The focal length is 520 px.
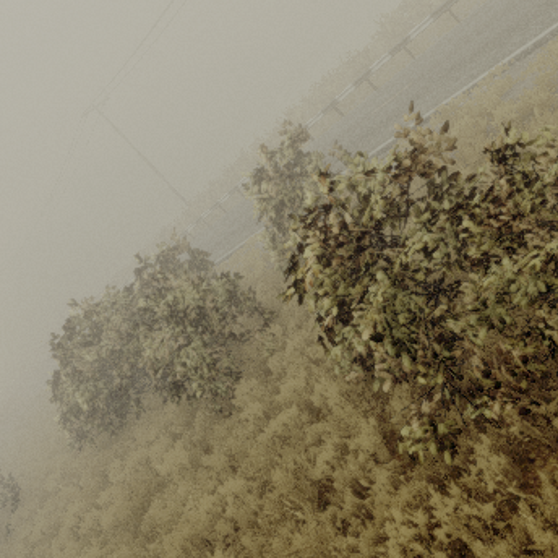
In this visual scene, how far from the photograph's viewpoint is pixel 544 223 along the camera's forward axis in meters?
4.62

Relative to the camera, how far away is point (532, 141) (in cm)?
462

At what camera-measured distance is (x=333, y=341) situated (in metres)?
6.01

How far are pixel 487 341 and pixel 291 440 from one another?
3.16 metres

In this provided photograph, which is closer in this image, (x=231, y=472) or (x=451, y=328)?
(x=451, y=328)

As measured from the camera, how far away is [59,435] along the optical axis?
68.2 feet

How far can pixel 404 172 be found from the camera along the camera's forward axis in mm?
5325

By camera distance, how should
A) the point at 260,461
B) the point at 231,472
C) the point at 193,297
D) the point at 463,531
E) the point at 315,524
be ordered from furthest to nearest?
1. the point at 193,297
2. the point at 231,472
3. the point at 260,461
4. the point at 315,524
5. the point at 463,531

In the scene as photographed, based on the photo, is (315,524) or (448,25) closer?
(315,524)

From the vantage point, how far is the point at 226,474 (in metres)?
8.37

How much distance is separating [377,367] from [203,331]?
5350 millimetres

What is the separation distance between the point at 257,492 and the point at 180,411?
13.4ft

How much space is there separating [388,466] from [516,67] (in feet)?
32.4

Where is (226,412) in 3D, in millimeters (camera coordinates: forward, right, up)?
(10271, -1092, -2603)

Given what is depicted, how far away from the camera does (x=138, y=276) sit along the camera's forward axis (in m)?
14.6

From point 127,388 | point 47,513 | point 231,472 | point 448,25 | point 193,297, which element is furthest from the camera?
point 448,25

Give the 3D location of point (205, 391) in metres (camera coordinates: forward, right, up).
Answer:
(10.21, -1.50, -2.19)

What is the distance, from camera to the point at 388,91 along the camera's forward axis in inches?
758

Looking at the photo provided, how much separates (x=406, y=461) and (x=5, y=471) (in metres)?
23.9

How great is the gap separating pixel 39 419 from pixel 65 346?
1625cm

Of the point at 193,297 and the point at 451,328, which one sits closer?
the point at 451,328

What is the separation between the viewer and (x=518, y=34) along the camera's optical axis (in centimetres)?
1285
